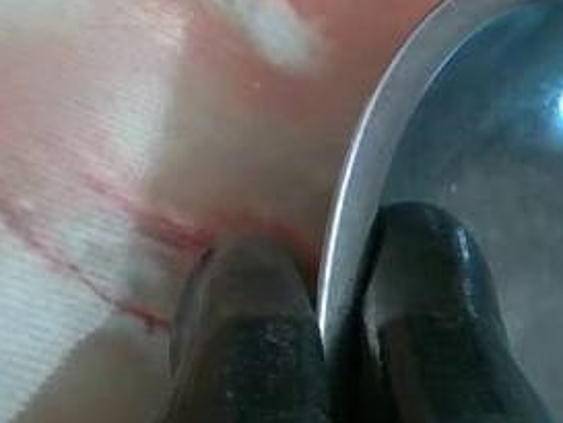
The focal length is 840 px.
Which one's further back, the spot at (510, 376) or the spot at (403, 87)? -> spot at (403, 87)
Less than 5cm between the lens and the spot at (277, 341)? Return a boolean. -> False
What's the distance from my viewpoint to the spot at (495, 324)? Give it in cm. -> 7.7
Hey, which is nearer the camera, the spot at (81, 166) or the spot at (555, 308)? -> spot at (81, 166)
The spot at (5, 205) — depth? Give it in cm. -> 10.9
